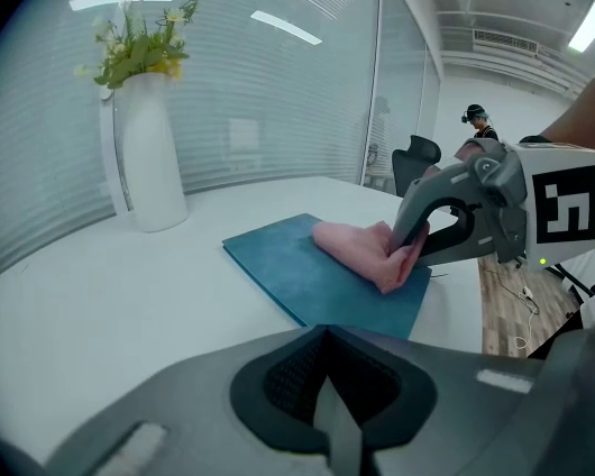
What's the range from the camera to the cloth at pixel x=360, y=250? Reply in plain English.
The camera is 171 millimeters from the cloth at pixel x=360, y=250.
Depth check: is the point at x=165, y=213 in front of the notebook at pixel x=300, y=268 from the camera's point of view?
No.
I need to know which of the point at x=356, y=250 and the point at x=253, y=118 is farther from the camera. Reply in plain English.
That would be the point at x=253, y=118.
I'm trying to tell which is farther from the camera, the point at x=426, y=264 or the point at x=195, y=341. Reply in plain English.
The point at x=426, y=264, I'd say.
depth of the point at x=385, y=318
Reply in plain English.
Depth: 124 millimeters.
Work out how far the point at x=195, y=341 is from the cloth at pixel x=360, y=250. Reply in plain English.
Roughly 174 millimeters.
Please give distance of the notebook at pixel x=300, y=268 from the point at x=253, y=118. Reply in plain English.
Roughly 507 millimeters in a straight line.
